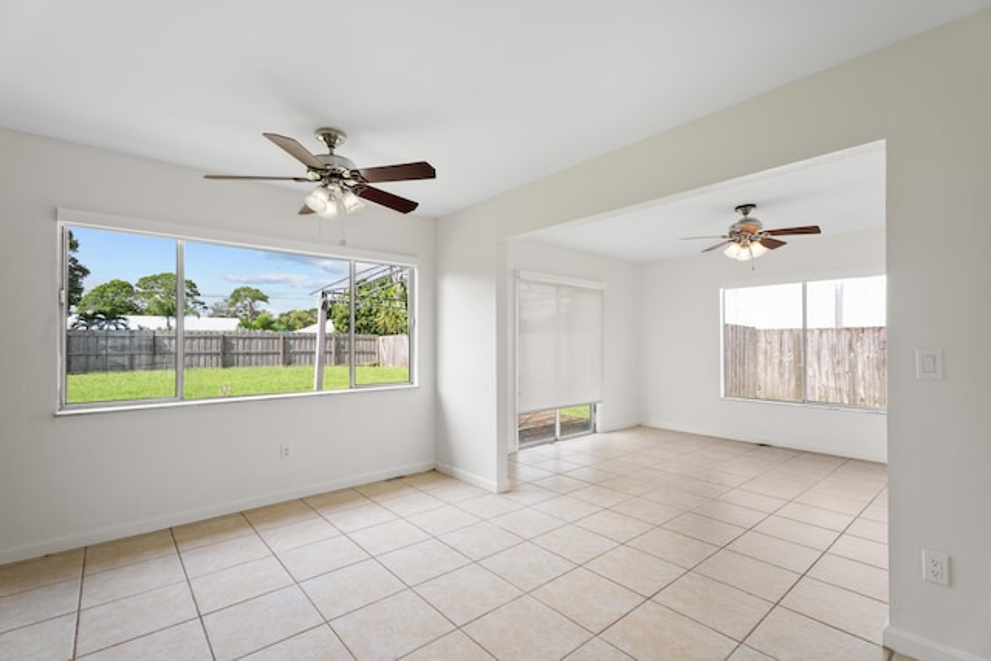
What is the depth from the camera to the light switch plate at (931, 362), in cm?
190.9
